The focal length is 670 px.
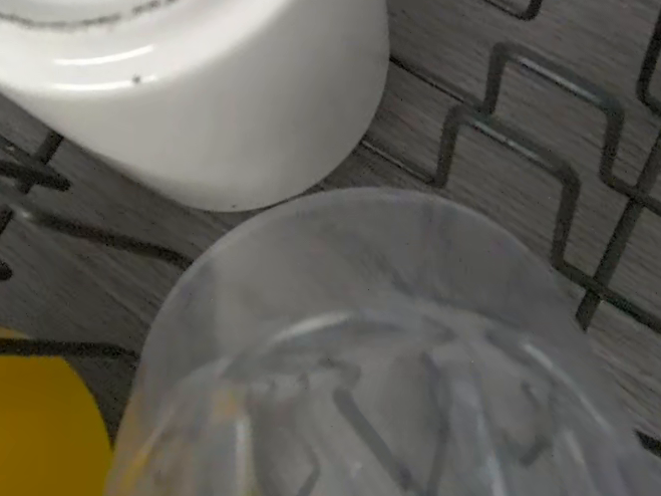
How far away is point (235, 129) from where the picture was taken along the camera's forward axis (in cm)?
11.9

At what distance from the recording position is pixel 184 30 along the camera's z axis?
3.67 inches

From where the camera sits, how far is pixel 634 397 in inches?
7.11

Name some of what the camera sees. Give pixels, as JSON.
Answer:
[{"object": "clear glass", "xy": [378, 495]}]

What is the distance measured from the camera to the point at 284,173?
15.3 cm

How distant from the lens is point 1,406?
0.143 m
